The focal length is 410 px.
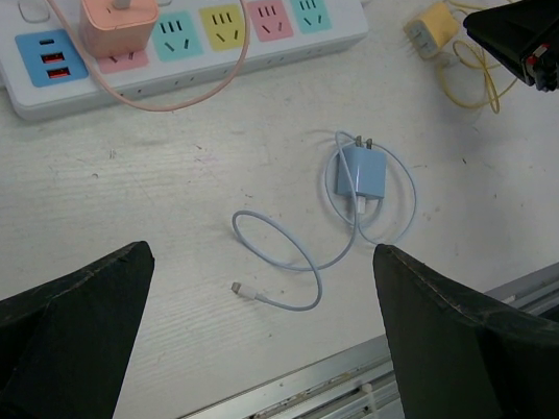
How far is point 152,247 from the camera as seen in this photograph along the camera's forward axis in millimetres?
308

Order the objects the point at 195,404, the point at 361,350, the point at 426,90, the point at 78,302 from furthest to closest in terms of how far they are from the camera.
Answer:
the point at 426,90, the point at 361,350, the point at 195,404, the point at 78,302

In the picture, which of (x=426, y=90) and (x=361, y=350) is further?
(x=426, y=90)

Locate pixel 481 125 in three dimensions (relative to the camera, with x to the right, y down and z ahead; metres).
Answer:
(0.241, -0.100, 0.488)

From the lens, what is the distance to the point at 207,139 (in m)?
0.33

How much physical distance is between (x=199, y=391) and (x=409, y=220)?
26.0cm

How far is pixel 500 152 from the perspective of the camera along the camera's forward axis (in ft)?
1.64

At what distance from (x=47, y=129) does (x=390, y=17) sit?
354 mm

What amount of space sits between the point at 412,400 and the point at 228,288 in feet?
0.78

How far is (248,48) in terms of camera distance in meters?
0.32

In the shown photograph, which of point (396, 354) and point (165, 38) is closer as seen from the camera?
point (396, 354)

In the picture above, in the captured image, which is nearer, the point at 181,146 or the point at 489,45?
the point at 181,146

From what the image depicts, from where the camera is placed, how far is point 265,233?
1.152 feet

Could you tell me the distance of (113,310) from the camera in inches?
4.60

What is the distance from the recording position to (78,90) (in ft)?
0.87

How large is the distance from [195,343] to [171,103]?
0.19 metres

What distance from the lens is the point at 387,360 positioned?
405 mm

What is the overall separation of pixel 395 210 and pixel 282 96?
0.16 m

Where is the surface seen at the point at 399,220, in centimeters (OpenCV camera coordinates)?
(12.3, 1.1, 42.0)

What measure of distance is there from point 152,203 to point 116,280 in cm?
19.9

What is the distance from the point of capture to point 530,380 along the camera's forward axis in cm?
5.9

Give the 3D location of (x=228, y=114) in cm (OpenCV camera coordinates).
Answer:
(-4.3, -8.0, 34.4)

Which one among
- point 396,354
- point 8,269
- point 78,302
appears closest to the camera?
point 78,302
